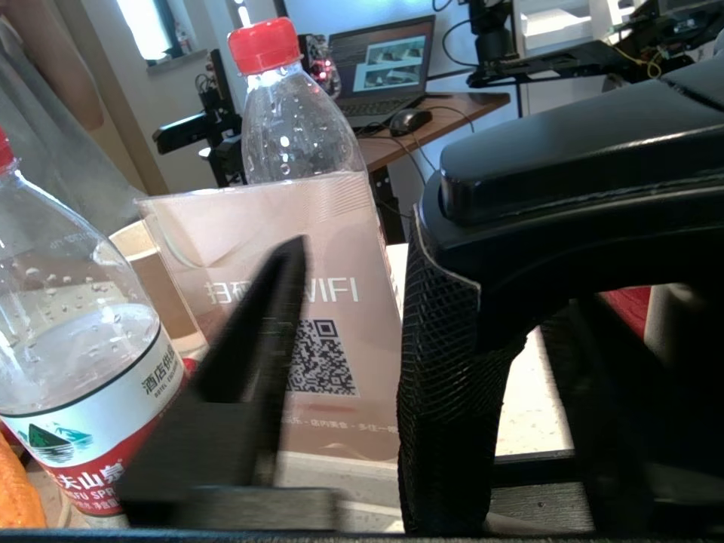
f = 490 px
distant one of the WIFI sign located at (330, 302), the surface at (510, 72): the surface at (510, 72)
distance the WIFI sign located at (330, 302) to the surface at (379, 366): 1.4 inches
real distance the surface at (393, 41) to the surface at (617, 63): 21.0 inches
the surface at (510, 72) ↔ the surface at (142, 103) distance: 95.9 inches
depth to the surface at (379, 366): 8.3 inches
